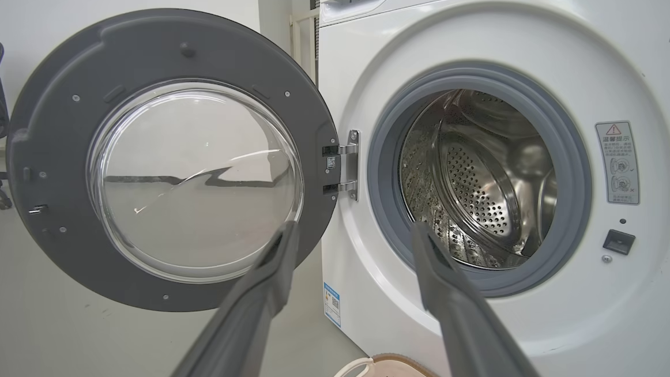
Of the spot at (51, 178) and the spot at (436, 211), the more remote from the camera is the spot at (436, 211).
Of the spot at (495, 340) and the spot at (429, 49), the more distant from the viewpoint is the spot at (429, 49).
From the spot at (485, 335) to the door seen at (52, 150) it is 51 centimeters.
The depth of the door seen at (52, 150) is 37 centimeters.
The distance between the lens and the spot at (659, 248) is 25 centimeters.
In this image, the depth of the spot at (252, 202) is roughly 48 centimeters.
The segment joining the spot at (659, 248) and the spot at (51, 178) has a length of 71 centimeters.
